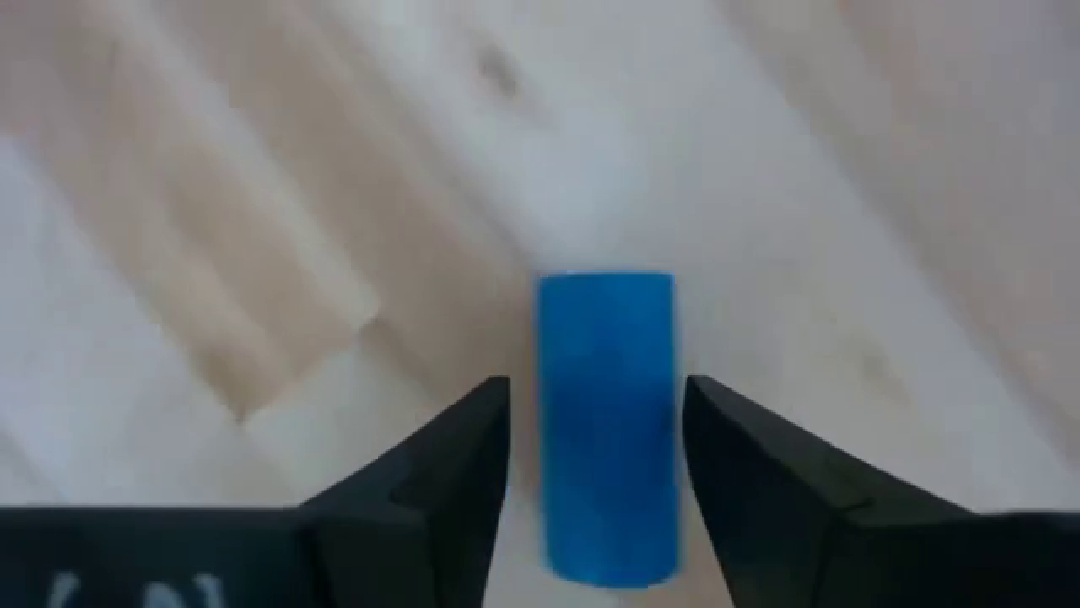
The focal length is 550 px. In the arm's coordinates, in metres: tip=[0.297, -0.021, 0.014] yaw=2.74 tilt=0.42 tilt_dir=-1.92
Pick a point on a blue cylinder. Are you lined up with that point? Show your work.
Blue cylinder: at (606, 421)
Where the gripper would land: (599, 401)
Gap right in the image: about 0.001 m
Gap up in the image: about -0.003 m
Image right, in the arm's axes = (cos(yaw), sin(yaw)) = (cos(2.74), sin(2.74)) = (-0.920, 0.391)
Image up, in the arm's axes = (-sin(yaw), cos(yaw)) = (-0.391, -0.920)
Move = gap right * image right + gap up * image up = 0.001 * (-0.920, 0.391) + (-0.003) * (-0.391, -0.920) = (0.000, 0.003) m
New position = tip + move = (0.297, -0.021) + (0.000, 0.003) = (0.297, -0.018) m
Distance to move = sqrt(0.000^2 + 0.003^2) = 0.003 m
Lined up (within 0.02 m)? 0.003 < 0.02, so yes
